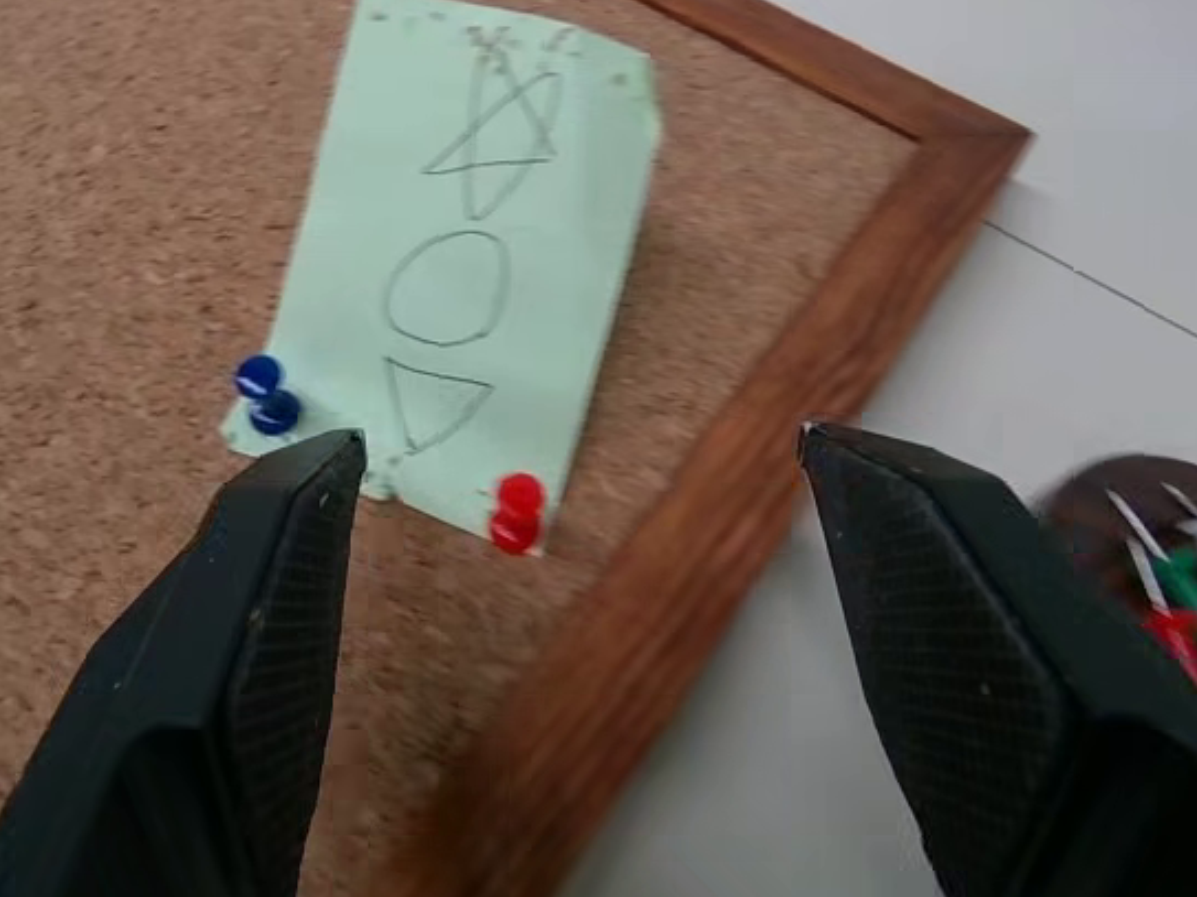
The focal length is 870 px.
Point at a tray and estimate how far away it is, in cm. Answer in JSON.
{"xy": [1149, 554], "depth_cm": 12.6}
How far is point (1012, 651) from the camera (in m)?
0.063
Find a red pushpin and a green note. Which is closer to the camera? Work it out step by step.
Red pushpin: pixel (514, 512), depth: about 11.2 cm
Green note: pixel (468, 311), depth: about 13.4 cm
Compare the depths: 11.2 < 13.4
Answer: red pushpin
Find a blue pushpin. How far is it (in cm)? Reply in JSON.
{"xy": [263, 393], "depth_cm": 11.9}
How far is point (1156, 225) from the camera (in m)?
0.184
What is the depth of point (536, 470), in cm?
12.7
